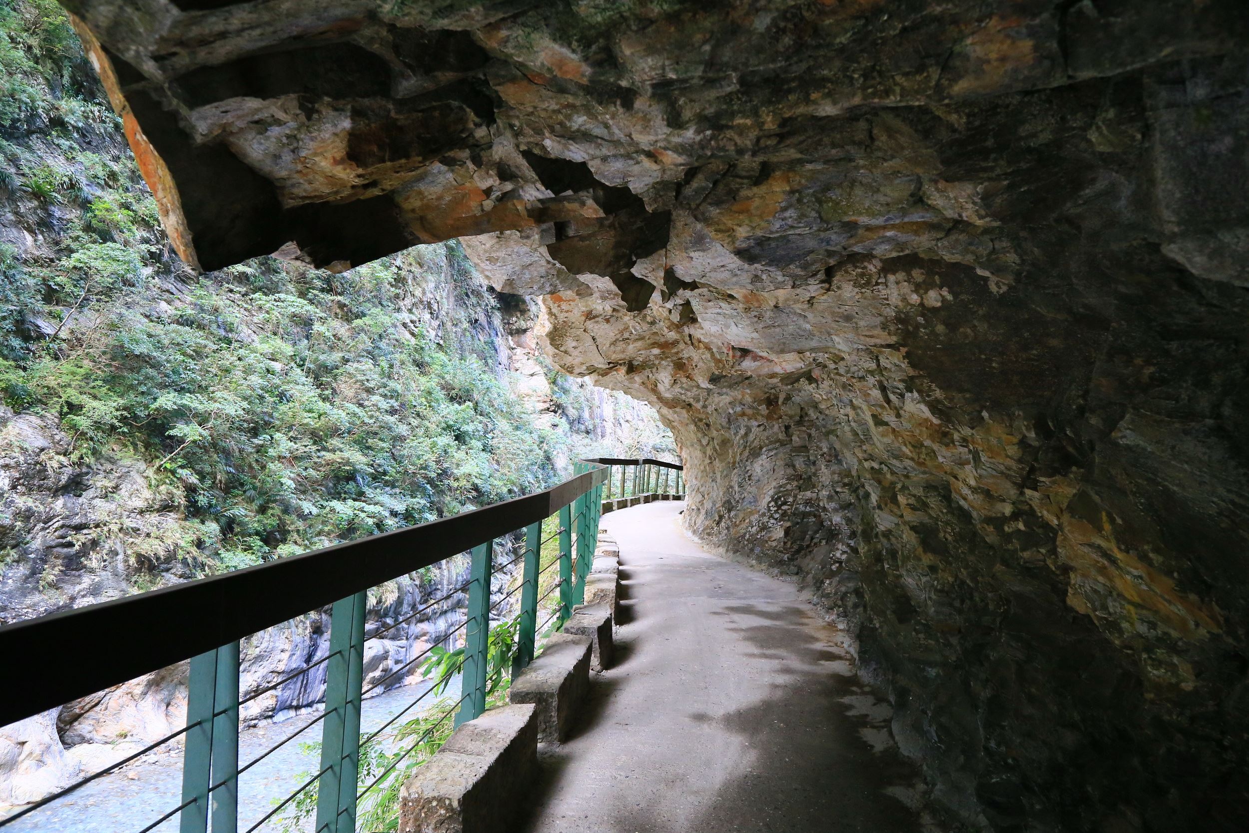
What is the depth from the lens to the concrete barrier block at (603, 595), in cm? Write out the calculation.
Edge pixels: (612, 573), (612, 614)
True size across the view: about 33.7 cm
Size in pixels = 614 - 573 = 41 px
Focal length: about 690 px
Depth = focal length * true size / size in pixels = 690 * 33.7 / 41 = 567.1 cm
